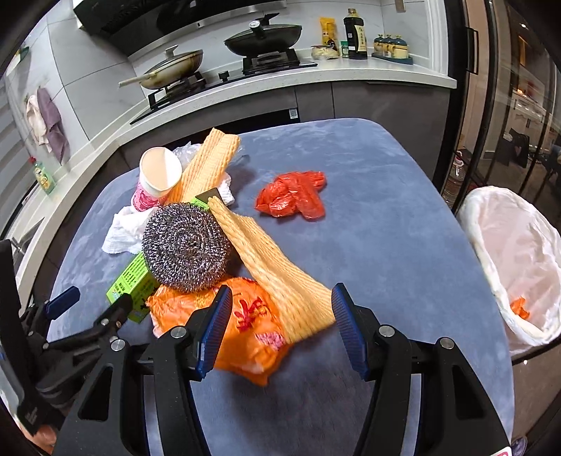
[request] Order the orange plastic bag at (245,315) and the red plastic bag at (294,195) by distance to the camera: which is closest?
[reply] The orange plastic bag is in front.
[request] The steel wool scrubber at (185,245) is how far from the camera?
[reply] It's roughly 165mm from the lens.
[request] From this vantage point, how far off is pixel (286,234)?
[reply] Around 225mm.
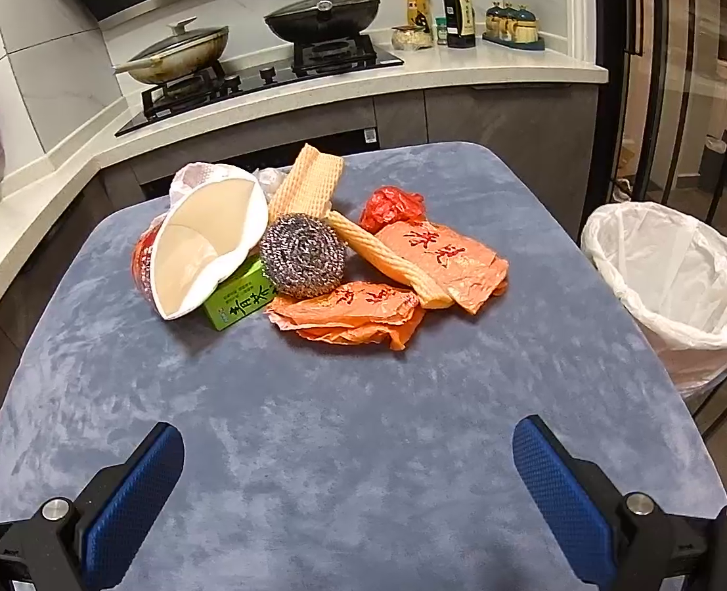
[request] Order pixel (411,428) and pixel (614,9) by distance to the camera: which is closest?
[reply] Pixel (411,428) is in front.
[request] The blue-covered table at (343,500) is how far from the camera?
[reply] It's roughly 244mm from the lens.
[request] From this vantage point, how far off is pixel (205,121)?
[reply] Around 796mm.
